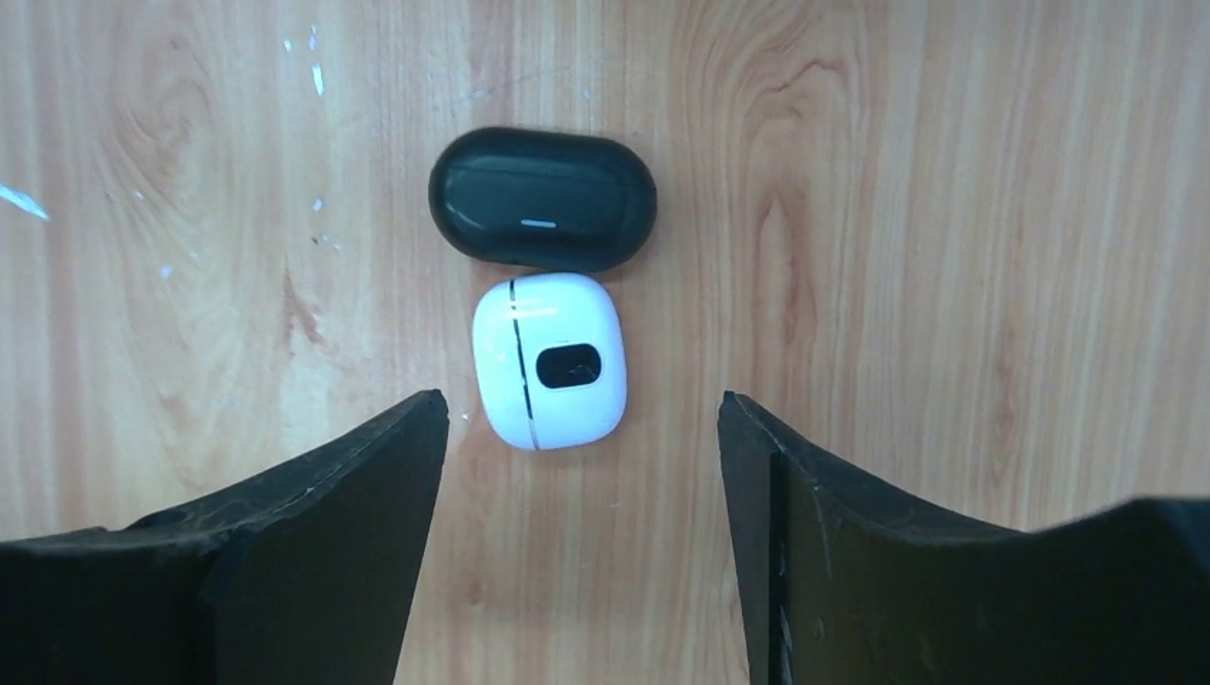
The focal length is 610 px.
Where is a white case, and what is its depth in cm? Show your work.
Position in the image: (550, 361)
Opposite edges: (539, 276), (560, 447)
Size in the image = √((560 - 539)² + (447 - 276)²) = 172 px
Real size ≈ 5.2 cm
Distance from the camera = focal length · real size / size in the image = 610 · 5.2 / 172 = 18.4 cm
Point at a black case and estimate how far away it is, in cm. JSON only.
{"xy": [542, 197], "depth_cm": 17.3}
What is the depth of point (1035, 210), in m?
0.200
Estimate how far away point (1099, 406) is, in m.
0.210
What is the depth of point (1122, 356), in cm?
20.7
